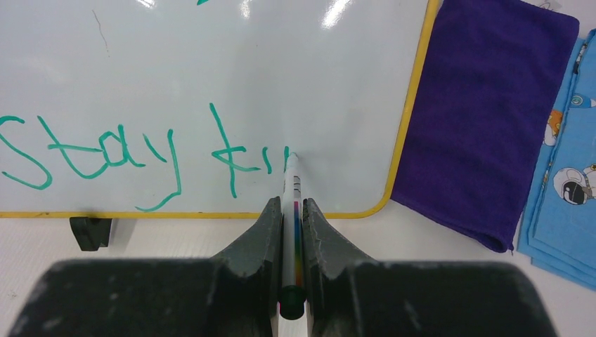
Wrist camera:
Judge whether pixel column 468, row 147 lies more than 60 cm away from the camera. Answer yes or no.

No

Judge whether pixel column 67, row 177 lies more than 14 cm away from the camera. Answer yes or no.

Yes

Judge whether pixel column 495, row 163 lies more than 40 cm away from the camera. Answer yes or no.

No

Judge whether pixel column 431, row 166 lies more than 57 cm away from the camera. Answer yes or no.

No

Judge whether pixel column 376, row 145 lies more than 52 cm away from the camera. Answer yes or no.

No

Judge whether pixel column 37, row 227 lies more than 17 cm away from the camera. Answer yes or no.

Yes

